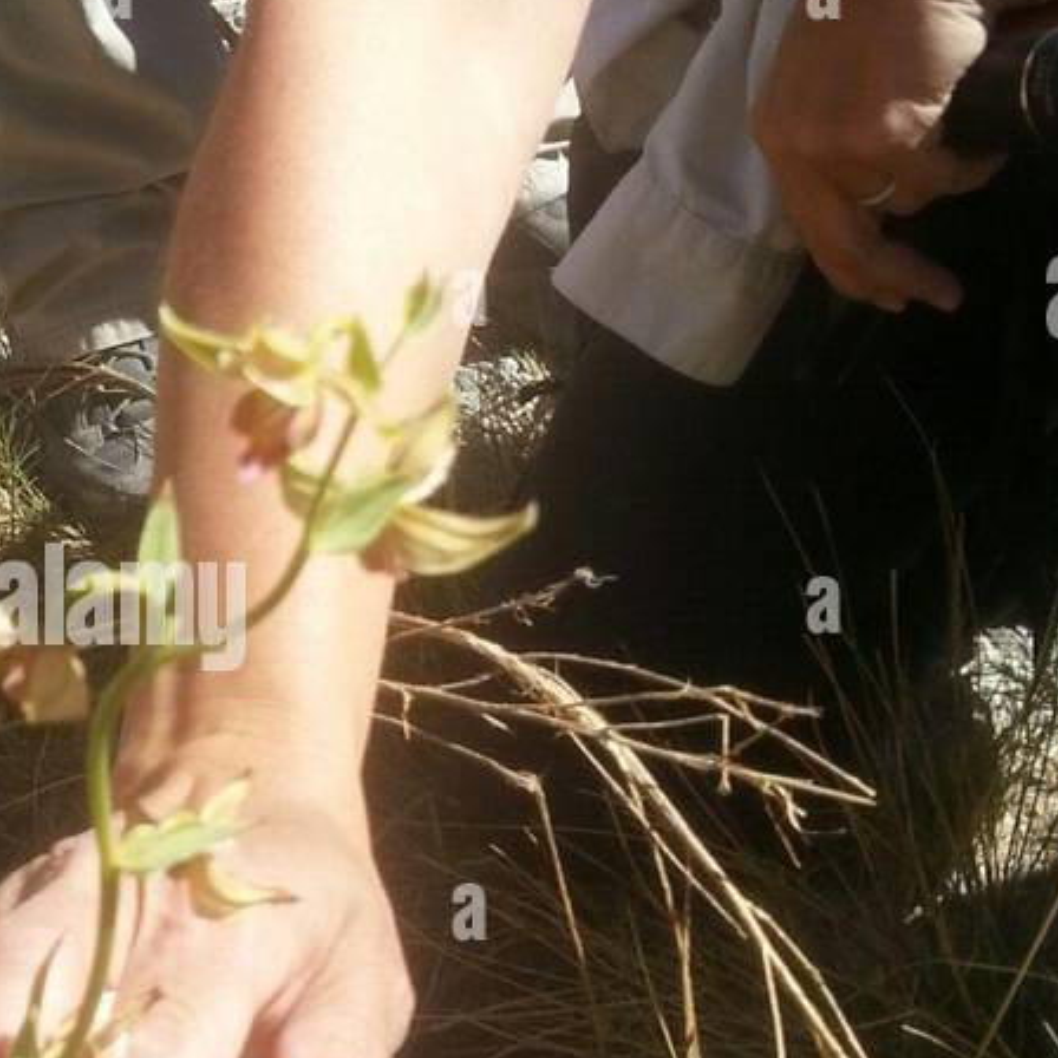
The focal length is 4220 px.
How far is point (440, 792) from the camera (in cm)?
154.1
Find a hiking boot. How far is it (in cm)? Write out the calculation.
Pixel: (532, 270)
Edges: (518, 353), (549, 152)
Apparent size = sqrt((549 - 518)^2 + (353 - 152)^2) = 203 px
True size ≈ 9.7 cm
Distance from the camera = focal length * true size / apparent size = 4220 * 9.7 / 203 = 201.6 cm
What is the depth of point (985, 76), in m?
1.35
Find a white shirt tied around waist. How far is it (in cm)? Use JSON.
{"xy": [688, 105], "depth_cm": 149.6}
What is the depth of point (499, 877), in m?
1.52
